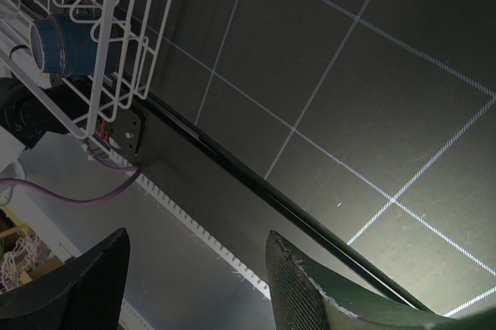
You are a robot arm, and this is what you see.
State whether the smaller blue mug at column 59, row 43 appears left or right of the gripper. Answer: Left
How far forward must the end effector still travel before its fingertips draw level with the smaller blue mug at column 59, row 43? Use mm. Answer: 271 millimeters
